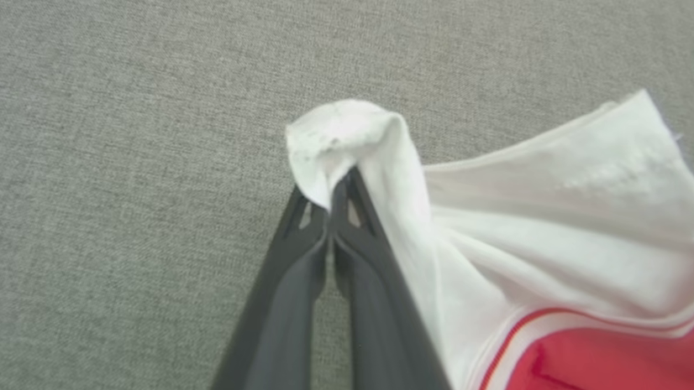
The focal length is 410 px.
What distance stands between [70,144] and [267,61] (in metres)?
0.082

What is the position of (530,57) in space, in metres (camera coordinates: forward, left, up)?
(0.206, -0.093, 0.070)

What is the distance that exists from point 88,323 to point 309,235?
3.58 inches

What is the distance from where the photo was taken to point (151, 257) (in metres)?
0.134

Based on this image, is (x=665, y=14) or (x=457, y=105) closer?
(x=457, y=105)

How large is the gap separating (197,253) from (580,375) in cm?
13.9

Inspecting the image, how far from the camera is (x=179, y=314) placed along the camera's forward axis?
0.431ft

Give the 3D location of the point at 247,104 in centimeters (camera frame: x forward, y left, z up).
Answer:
(15.9, 4.0, 3.7)

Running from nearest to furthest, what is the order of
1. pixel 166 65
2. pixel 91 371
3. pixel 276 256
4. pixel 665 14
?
1. pixel 276 256
2. pixel 91 371
3. pixel 166 65
4. pixel 665 14

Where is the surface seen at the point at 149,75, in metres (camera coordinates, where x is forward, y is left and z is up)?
(0.153, 0.078, 0.047)

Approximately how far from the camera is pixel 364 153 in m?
0.094

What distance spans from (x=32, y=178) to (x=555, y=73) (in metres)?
0.231

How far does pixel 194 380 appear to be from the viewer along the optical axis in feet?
0.420

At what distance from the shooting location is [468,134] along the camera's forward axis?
17.9 cm

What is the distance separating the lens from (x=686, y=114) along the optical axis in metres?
0.218

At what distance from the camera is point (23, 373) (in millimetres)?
116

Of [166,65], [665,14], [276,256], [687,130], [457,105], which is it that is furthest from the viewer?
[665,14]

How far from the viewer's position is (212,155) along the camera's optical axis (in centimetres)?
14.9

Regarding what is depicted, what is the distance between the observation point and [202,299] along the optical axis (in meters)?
0.134

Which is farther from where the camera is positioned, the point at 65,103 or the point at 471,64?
the point at 471,64

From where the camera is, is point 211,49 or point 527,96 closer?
point 211,49

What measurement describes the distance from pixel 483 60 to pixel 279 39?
9.9 cm

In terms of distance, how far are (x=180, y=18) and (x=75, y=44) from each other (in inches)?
1.71
